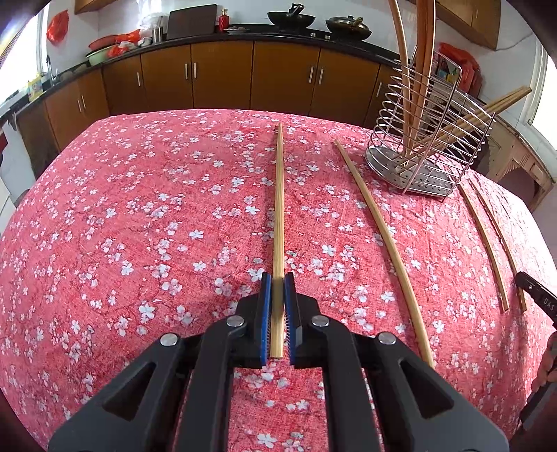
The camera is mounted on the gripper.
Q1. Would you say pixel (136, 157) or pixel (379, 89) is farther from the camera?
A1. Pixel (379, 89), by depth.

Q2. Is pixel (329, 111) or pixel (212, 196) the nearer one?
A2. Pixel (212, 196) is the nearer one.

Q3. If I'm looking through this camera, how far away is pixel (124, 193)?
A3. Approximately 6.5 in.

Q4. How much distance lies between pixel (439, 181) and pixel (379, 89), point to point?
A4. It's about 48.1 in.

